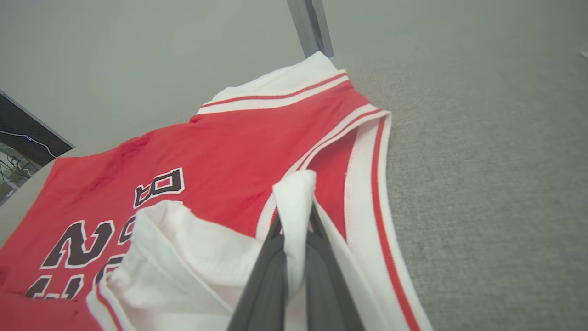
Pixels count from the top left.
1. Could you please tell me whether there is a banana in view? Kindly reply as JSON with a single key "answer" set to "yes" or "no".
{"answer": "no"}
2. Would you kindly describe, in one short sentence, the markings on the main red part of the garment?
It has white letters and numbers with dark outlines.
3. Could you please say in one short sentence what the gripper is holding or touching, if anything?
The gripper appears to be pinching a fold of white fabric.
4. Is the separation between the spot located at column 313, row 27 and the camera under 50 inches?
yep
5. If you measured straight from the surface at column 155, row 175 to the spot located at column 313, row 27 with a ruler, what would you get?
19.6 inches
